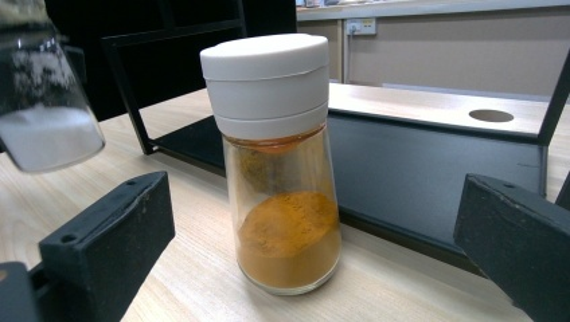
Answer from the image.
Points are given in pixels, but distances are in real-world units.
The distance separating the point at [488, 305] and the point at [104, 255] is roughly 17.2 centimetres.
Of the point at [308, 179] and the point at [195, 235], the lower depth value goes to the point at [308, 179].
Seen from the camera, of the point at [261, 247] and the point at [417, 240] the further one is the point at [417, 240].
